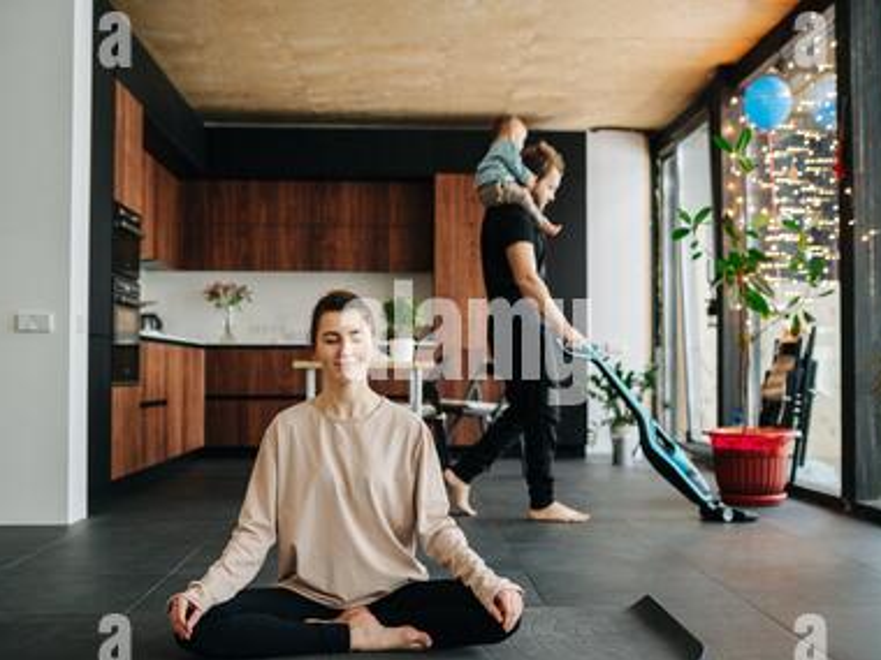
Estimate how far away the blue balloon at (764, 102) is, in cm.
500.8
